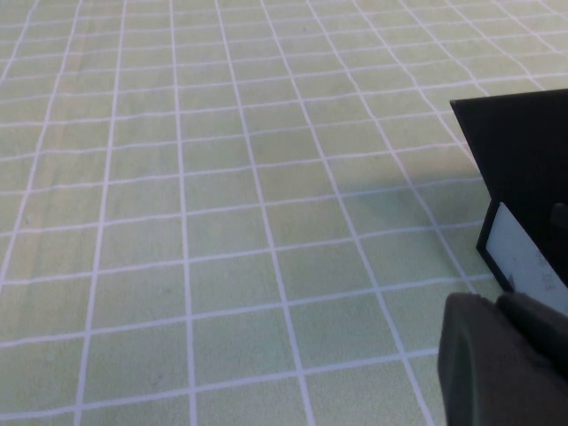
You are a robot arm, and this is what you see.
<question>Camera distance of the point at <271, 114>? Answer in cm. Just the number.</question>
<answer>41.9</answer>
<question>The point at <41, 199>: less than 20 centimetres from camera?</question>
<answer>no</answer>
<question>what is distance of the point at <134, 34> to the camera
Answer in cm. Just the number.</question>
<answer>53.0</answer>
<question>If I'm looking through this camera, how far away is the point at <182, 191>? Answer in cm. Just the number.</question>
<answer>35.2</answer>
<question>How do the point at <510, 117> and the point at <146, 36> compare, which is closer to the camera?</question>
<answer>point at <510, 117></answer>
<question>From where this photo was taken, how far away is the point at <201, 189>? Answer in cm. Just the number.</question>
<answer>35.3</answer>
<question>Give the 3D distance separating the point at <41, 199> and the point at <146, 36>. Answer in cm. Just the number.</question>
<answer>24.3</answer>
